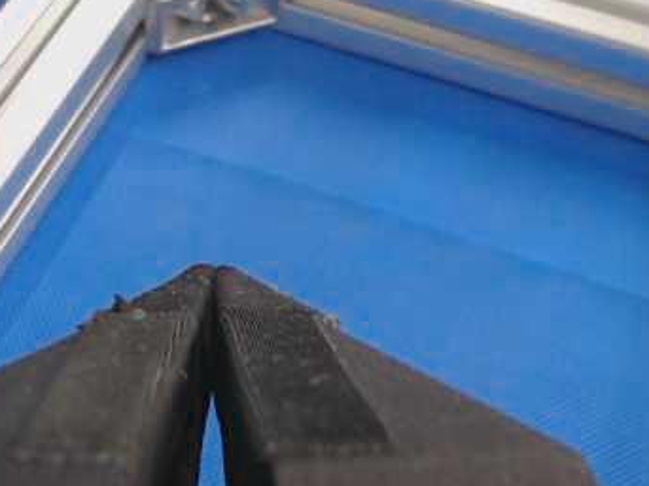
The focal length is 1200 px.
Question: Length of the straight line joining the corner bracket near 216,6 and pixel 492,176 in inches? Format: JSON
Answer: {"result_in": 3.5}

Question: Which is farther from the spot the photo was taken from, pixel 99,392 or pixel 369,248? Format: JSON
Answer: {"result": "pixel 369,248"}

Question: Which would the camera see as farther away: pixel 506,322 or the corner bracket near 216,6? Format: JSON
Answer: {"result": "corner bracket near 216,6"}

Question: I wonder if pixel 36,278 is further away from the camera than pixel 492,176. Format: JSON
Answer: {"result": false}

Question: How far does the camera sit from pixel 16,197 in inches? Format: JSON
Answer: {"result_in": 10.8}

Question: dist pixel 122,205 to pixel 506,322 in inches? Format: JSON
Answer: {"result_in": 3.9}

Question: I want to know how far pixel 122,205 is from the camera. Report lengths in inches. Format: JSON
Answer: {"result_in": 11.8}

